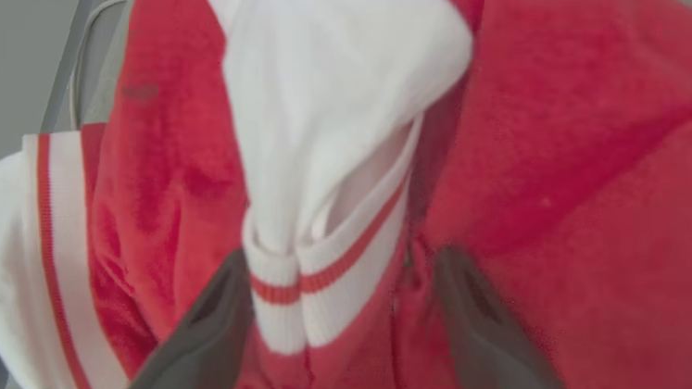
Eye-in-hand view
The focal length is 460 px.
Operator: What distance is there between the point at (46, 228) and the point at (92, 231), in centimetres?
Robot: 1.2
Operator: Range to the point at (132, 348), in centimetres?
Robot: 13.0
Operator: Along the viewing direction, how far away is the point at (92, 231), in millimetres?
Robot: 131
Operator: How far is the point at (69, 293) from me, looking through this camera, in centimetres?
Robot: 12.8
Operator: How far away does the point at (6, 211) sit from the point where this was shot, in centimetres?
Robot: 12.8
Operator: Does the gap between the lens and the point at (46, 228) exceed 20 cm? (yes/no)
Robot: No.
